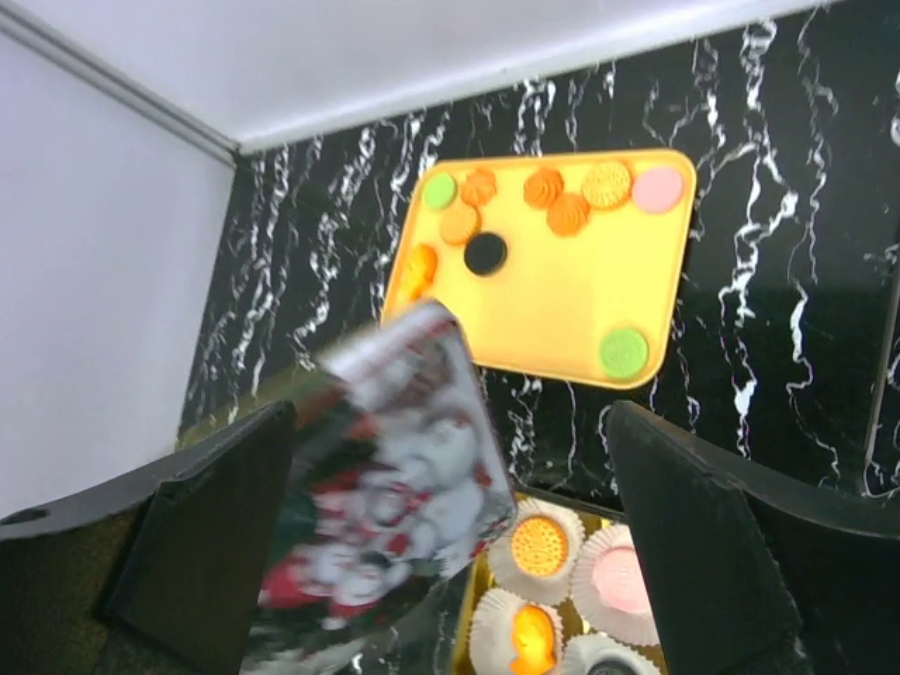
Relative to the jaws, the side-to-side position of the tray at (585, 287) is 0.12 metres right.
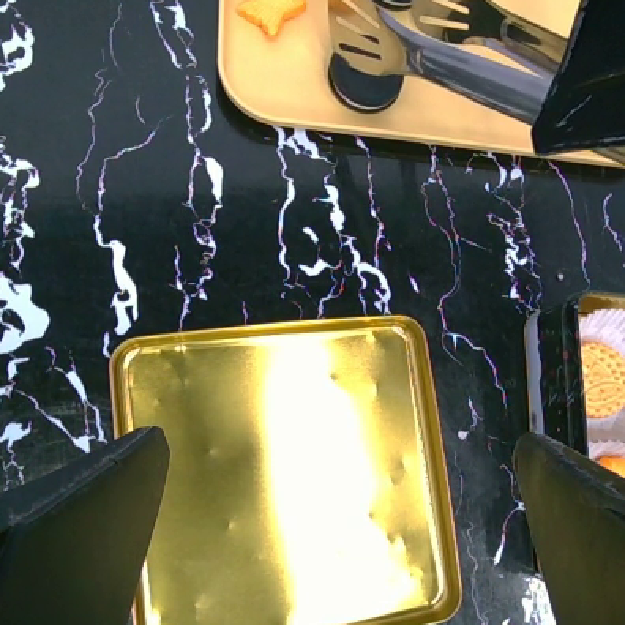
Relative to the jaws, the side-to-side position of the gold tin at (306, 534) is 0.02 metres left.
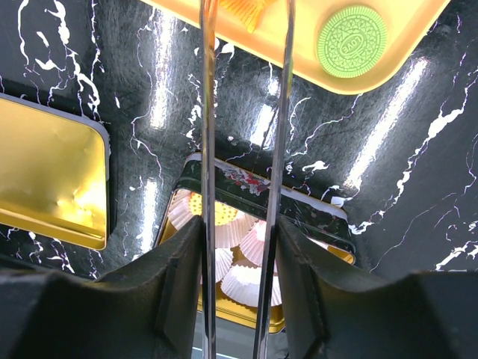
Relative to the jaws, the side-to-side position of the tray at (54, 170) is 0.20 metres left.
